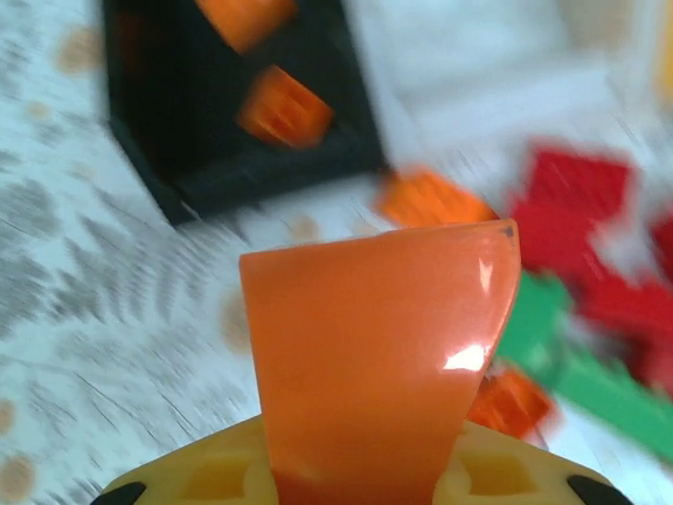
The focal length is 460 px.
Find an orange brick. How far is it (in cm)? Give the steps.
Position in the image: (282, 112)
Opposite edges: (269, 140), (304, 87)
Size in the image = sqrt((304 - 269)^2 + (140 - 87)^2) = 64 px
Physical size: about 3.6 cm
Depth = focal length * physical size / size in the image = 460 * 3.6 / 64 = 25.9 cm
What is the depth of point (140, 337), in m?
0.27
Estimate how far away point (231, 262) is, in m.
0.27
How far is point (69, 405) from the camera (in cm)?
27.2
